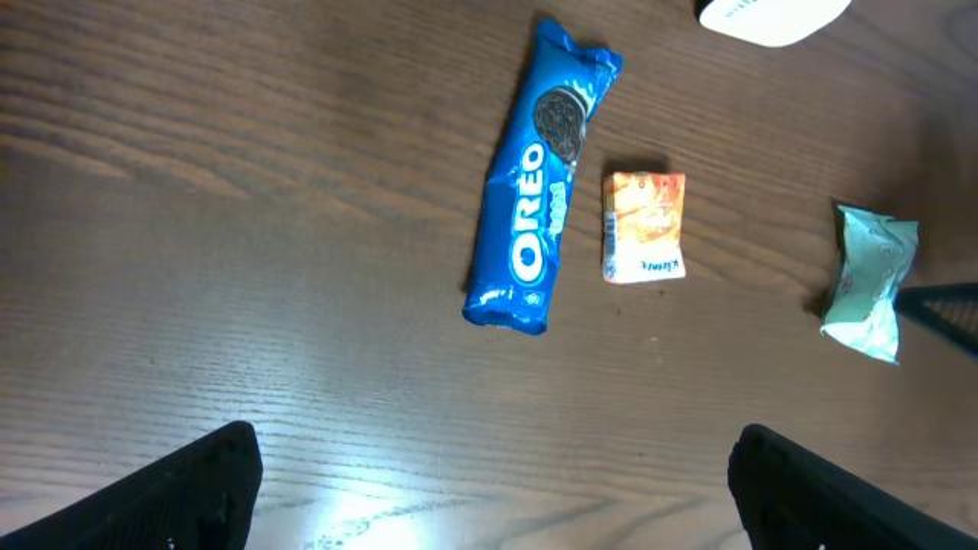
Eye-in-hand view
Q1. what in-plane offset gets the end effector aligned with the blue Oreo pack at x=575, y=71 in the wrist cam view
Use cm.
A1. Right: 5.2 centimetres and up: 5.1 centimetres

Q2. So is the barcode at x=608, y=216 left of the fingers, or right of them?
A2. Right

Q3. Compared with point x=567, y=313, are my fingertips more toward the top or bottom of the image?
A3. Bottom

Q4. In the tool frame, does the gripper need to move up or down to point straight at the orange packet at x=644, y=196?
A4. Down

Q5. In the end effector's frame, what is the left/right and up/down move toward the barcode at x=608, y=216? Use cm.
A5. Right: 7.9 centimetres and down: 4.0 centimetres

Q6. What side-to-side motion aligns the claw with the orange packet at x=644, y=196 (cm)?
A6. Right: 10.1 centimetres

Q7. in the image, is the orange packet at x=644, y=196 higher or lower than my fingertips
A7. Higher

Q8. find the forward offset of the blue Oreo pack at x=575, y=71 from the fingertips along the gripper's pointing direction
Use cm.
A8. 26.6 centimetres

